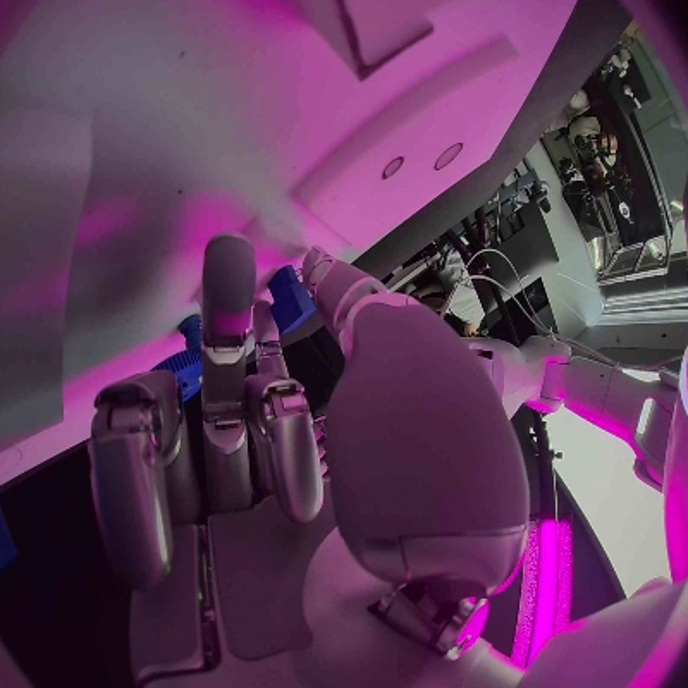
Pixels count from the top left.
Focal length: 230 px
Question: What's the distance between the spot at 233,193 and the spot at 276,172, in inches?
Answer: about 0.6 in

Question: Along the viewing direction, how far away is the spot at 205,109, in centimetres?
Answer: about 3.7 cm

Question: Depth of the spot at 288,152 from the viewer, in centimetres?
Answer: about 6.7 cm

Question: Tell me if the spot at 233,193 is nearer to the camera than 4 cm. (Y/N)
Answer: N

